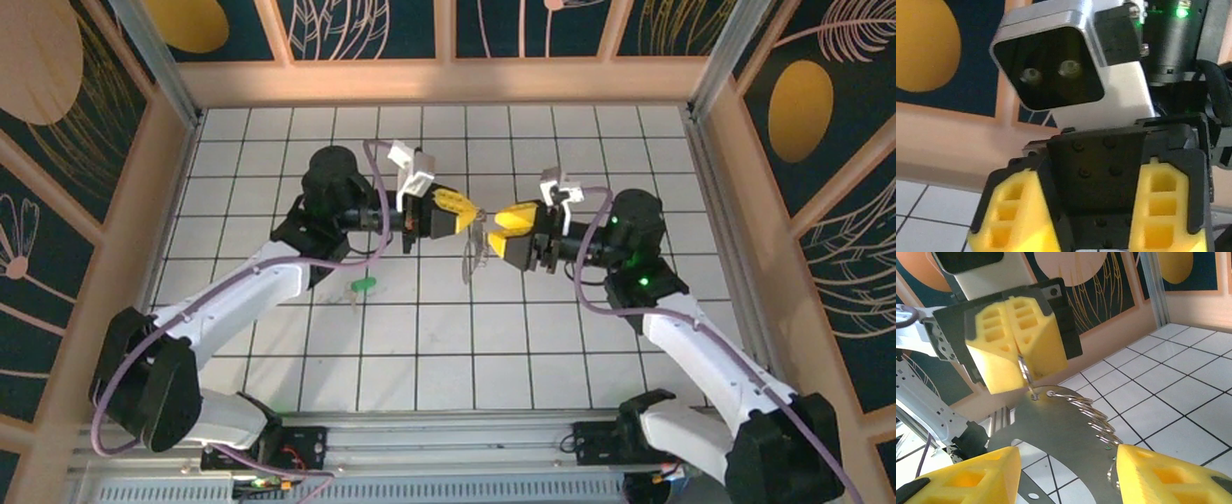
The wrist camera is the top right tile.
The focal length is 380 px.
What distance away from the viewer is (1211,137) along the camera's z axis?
0.26 meters

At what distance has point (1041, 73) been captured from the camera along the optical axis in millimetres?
169

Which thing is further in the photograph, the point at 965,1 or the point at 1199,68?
the point at 965,1

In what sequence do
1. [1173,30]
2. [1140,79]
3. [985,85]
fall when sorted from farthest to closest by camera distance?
1. [985,85]
2. [1173,30]
3. [1140,79]

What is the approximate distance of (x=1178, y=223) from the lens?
0.13 metres

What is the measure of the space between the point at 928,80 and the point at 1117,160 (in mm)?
574

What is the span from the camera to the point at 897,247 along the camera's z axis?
0.51m

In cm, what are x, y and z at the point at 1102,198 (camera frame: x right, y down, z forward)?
(2.0, 3.8, 19.6)

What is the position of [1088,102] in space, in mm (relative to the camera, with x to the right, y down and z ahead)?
(11, -11, 176)

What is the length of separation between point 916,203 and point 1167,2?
0.53 meters

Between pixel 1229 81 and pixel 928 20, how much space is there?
1.687 feet

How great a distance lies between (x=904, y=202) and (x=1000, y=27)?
524mm

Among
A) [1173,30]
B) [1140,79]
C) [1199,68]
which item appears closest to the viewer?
[1140,79]

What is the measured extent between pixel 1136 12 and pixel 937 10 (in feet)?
1.84

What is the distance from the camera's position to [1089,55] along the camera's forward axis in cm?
15.8

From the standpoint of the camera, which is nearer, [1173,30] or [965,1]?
[1173,30]

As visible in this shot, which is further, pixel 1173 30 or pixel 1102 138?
pixel 1173 30

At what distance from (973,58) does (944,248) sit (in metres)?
0.32

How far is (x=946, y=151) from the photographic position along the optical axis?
28.88 inches

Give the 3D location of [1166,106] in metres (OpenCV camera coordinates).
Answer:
(0.070, -0.013, 0.259)

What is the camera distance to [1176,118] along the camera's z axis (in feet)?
0.60

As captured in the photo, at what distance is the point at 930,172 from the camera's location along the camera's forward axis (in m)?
0.75

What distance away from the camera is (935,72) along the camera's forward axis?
26.70 inches
